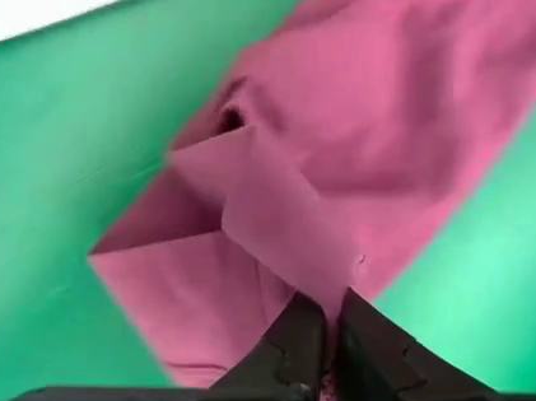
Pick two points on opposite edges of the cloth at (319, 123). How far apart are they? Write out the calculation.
Physical size: about 12.1 cm
Edge pixels: (239, 57), (442, 224)
Apparent size = sqrt((442 - 239)^2 + (224 - 57)^2) = 263 px
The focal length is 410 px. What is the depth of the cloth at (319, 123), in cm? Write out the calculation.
Depth = focal length * physical size / apparent size = 410 * 12.1 / 263 = 18.9 cm
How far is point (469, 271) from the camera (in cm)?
21.4
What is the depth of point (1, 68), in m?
0.142
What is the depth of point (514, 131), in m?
0.199
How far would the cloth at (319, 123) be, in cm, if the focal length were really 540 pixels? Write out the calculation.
Depth = focal length * physical size / apparent size = 540 * 12.1 / 263 = 24.8 cm
